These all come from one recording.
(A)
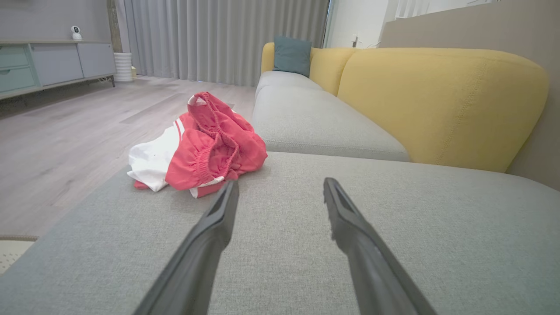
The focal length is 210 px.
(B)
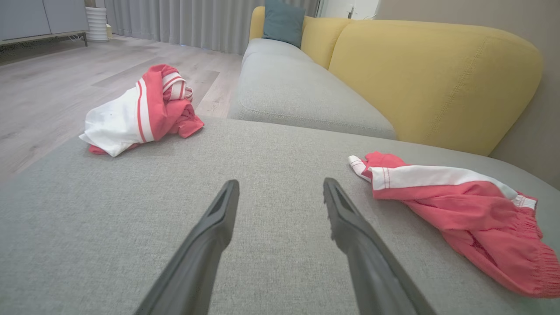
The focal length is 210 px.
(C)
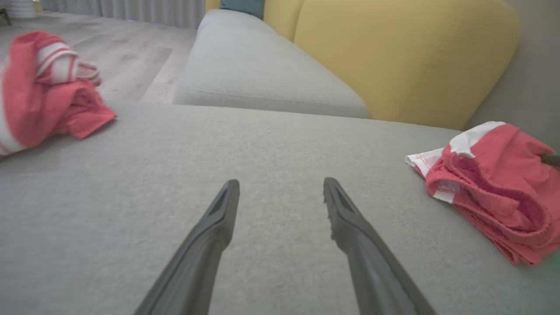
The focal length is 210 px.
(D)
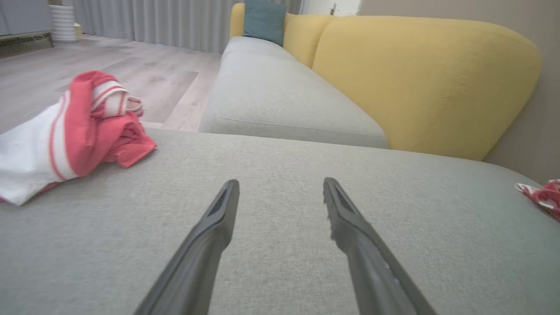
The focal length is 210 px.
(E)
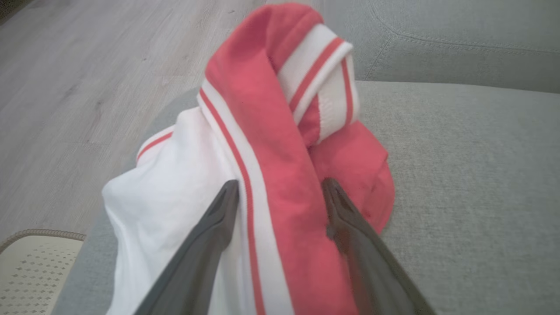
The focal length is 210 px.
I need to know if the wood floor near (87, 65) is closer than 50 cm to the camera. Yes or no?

no

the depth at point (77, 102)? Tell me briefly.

73.5 cm from the camera.

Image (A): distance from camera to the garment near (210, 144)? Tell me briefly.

Looks like 33.2 cm.

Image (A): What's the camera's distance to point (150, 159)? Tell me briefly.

Depth: 34.2 cm.

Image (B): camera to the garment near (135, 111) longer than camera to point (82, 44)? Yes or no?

no

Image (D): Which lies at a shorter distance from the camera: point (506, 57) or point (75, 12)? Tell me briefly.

Point (506, 57), I think.

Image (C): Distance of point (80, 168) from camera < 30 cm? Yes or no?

yes

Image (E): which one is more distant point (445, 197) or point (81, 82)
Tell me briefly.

Point (81, 82) is the more distant one.

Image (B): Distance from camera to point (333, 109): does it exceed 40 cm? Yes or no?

yes

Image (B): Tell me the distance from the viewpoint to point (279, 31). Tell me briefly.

The camera is 239.2 cm from point (279, 31).

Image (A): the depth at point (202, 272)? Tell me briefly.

Maybe 6.4 cm.

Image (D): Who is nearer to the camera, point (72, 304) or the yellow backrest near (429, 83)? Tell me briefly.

Point (72, 304) is in front.

